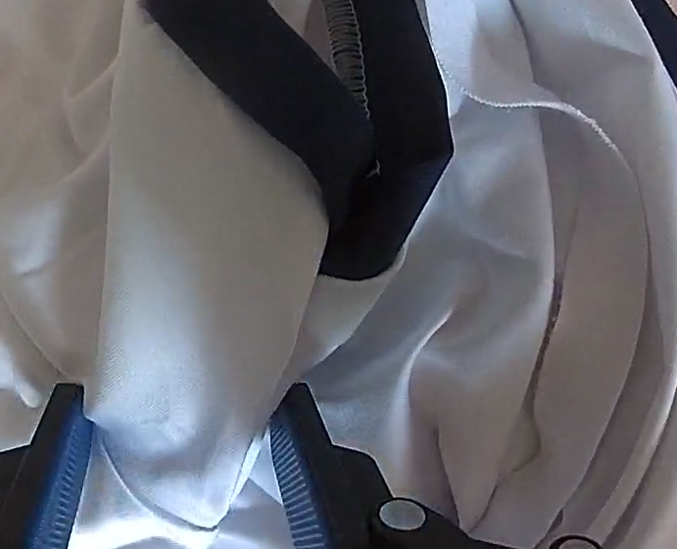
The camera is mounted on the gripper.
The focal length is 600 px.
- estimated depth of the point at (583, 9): 10.8 cm
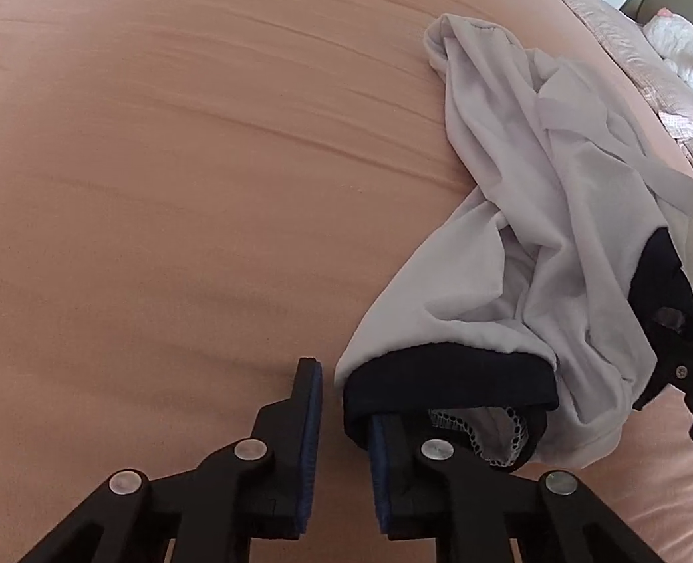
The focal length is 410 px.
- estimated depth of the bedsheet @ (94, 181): 12.7 cm
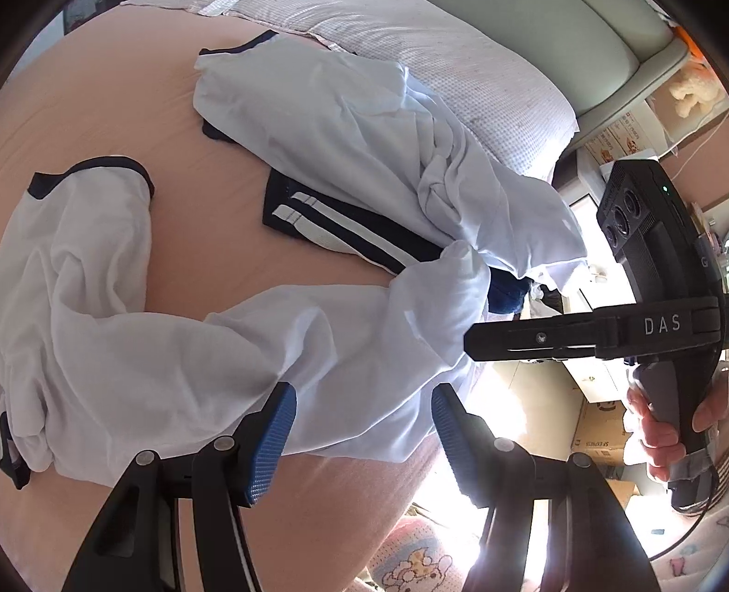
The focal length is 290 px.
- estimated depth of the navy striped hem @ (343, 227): 18.9 cm
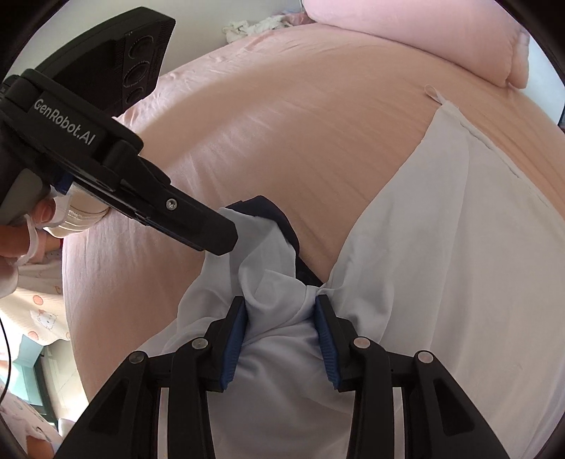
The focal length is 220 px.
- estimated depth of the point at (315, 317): 10.7 cm
